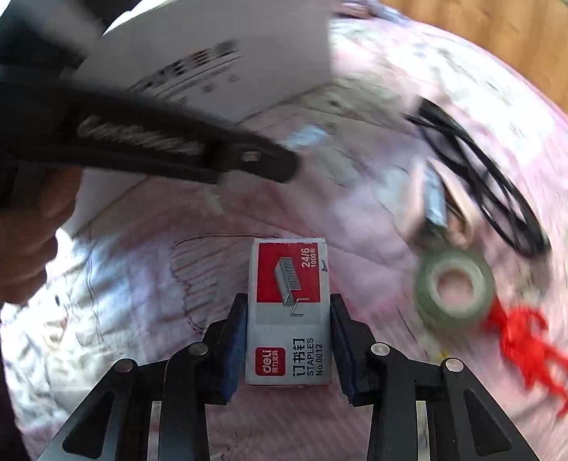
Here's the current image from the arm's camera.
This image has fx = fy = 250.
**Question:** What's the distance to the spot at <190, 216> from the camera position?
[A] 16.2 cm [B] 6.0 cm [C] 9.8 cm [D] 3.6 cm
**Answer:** A

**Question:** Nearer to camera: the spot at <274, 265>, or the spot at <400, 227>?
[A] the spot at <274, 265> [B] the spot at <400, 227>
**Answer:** A

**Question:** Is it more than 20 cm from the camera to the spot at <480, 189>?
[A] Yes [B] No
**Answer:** B

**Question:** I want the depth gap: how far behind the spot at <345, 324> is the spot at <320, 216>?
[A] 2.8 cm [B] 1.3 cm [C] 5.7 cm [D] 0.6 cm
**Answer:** C

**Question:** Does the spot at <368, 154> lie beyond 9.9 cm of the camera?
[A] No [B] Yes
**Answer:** B

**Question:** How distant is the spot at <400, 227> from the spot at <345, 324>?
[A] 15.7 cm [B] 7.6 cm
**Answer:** B

